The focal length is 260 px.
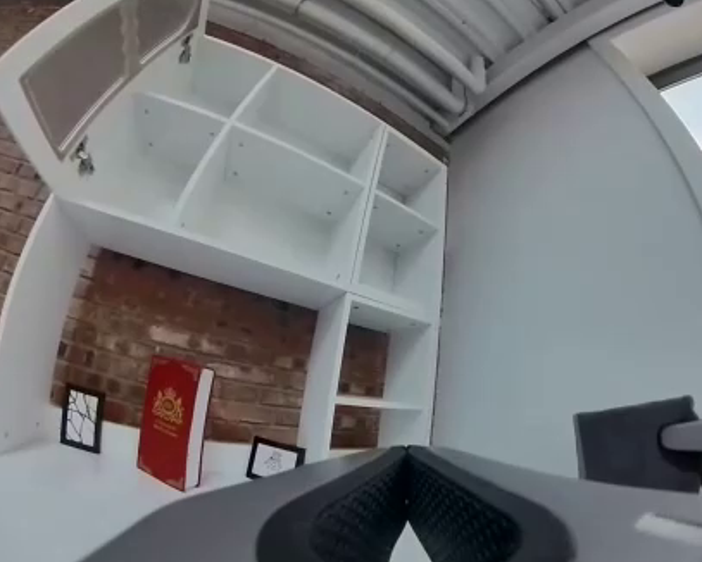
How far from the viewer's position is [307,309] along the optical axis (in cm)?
89.6

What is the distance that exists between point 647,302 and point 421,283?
2.285 ft

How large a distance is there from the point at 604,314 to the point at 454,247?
2.656 ft

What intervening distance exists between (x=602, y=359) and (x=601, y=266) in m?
0.297

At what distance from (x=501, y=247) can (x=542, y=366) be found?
1.756ft

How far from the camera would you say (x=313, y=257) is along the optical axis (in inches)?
34.91

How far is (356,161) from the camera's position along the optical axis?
982 millimetres

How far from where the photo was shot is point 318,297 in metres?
0.714

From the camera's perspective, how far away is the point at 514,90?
123.8cm

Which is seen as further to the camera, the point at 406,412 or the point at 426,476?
the point at 406,412

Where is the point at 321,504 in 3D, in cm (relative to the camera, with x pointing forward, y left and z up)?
(5.6, 1.1, -5.9)

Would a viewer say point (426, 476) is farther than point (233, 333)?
No

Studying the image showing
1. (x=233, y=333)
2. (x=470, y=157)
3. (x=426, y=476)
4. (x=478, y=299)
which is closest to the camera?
(x=426, y=476)

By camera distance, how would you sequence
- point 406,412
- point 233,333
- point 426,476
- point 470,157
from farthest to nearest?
point 470,157
point 233,333
point 406,412
point 426,476

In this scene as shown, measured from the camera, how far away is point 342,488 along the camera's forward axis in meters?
0.064

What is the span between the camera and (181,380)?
52.4cm

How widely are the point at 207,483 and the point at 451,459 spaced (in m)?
0.689

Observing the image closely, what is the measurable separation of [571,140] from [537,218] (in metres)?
0.400

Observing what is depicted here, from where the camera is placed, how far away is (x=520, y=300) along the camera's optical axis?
0.816 meters

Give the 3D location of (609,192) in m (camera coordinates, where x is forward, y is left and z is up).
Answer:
(0.609, -0.843, 0.348)

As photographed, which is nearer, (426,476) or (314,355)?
(426,476)

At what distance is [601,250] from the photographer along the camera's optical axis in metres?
0.593

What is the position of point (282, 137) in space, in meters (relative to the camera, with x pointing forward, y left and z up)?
(0.944, 0.267, 0.532)
